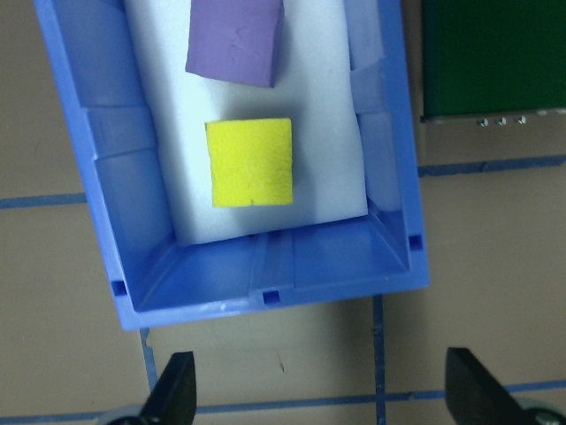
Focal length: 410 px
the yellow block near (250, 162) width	2.4 inches
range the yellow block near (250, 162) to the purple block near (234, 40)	3.5 inches
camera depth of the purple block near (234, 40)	11.8 inches
